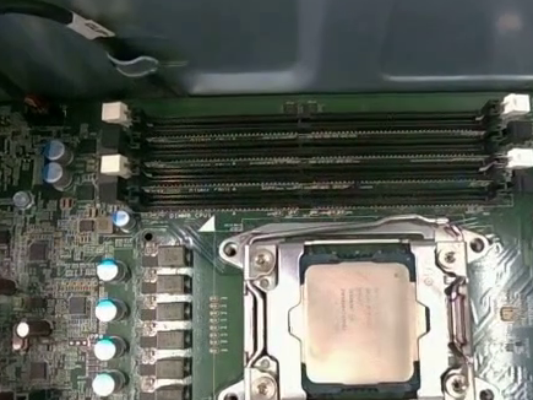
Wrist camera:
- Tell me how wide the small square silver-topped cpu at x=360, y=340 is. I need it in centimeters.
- Roughly 4.0 cm.
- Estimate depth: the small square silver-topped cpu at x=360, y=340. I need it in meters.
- Roughly 0.174 m.
